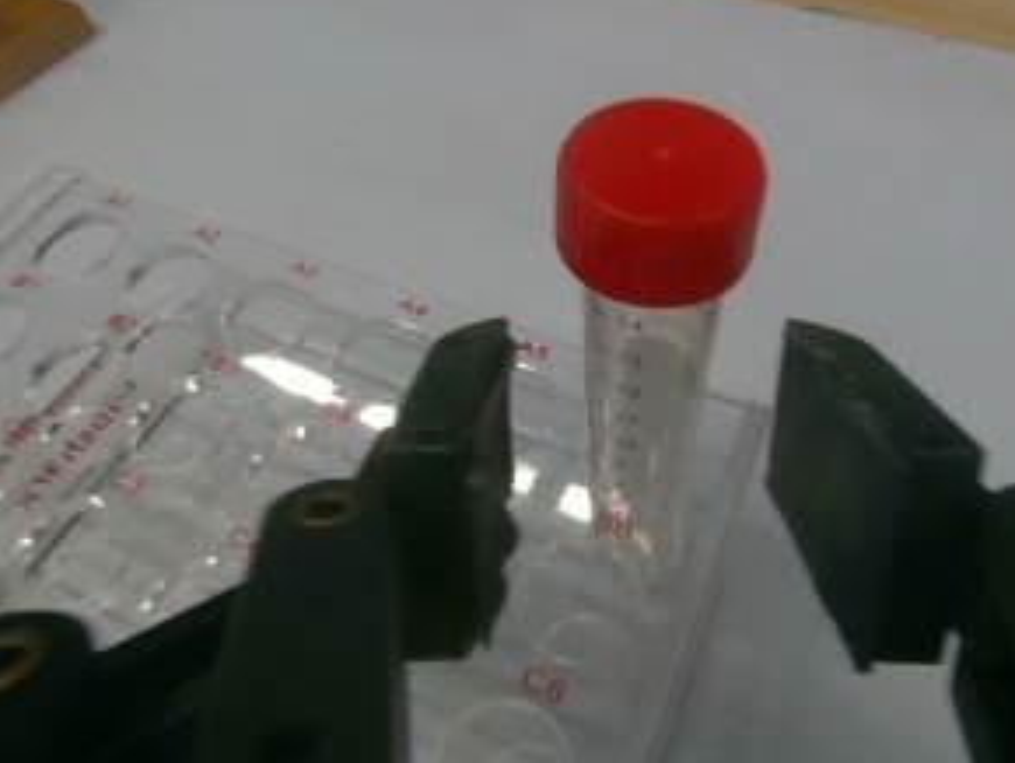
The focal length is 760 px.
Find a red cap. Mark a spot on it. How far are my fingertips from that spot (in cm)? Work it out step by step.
Where the fingertips would meet: at (629, 386), depth ≈ 11.2 cm
Red cap: at (659, 183), depth ≈ 7.3 cm
Forward = object depth - fingertip depth = 7.3 - 11.2 = -3.9 cm
Right of the fingertips ≈ 0.0 cm
Down from the fingertips ≈ -2.2 cm
Distance = √(forward² + right² + down²) = √((-3.9)² + 0.0² + (-2.2)²) = 4.5 cm
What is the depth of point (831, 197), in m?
0.249
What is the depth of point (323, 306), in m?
0.140
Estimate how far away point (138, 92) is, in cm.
29.7
